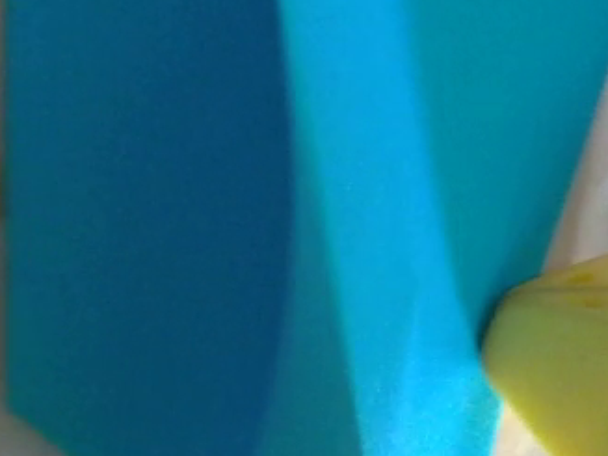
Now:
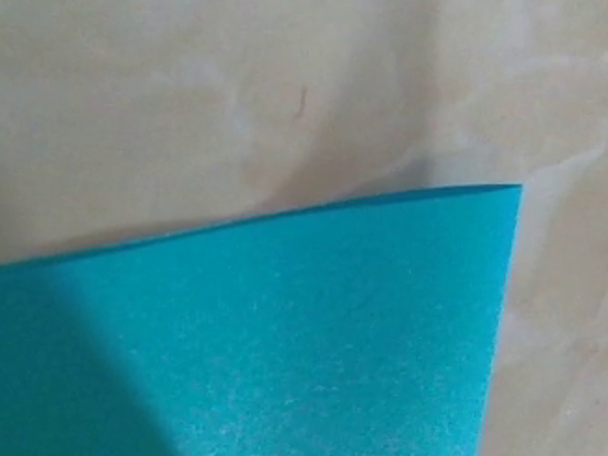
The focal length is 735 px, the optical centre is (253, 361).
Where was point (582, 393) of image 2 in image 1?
out of view
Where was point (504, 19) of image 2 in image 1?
out of view
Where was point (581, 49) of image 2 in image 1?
out of view
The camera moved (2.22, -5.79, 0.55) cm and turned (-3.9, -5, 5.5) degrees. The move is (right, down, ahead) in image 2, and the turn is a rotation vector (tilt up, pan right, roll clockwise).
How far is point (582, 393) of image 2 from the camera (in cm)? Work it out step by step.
Match in image 1: out of view, so can't triangulate
Estimated depth: about 12.4 cm
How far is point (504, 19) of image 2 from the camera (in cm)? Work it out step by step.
Match in image 1: out of view, so can't triangulate
Estimated depth: about 8.1 cm
